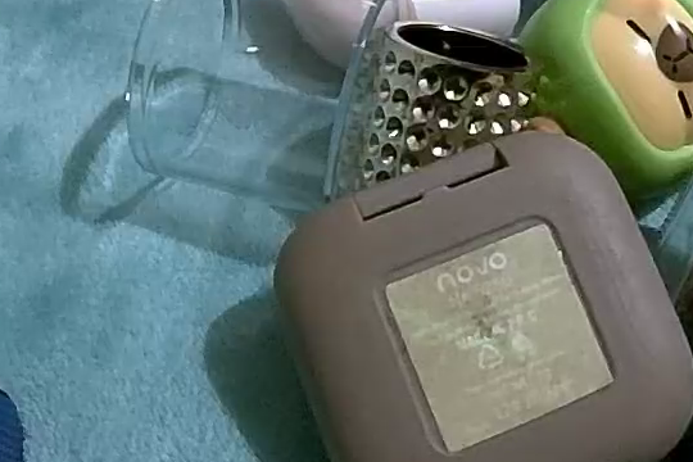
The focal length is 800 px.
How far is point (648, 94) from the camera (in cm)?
11.9
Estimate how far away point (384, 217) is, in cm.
9.9
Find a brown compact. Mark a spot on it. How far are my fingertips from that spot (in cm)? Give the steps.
Where the fingertips would meet: at (342, 380), depth ~ 13.1 cm
Brown compact: at (485, 347), depth ~ 9.3 cm
Forward = object depth - fingertip depth = 9.3 - 13.1 = -3.8 cm
Right of the fingertips ~ 1.7 cm
Down from the fingertips ~ -1.4 cm
Total distance = sqrt(forward**2 + right**2 + down**2) = sqrt((-3.8)**2 + 1.7**2 + (-1.4)**2) = 4.4 cm
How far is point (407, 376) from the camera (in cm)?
9.2
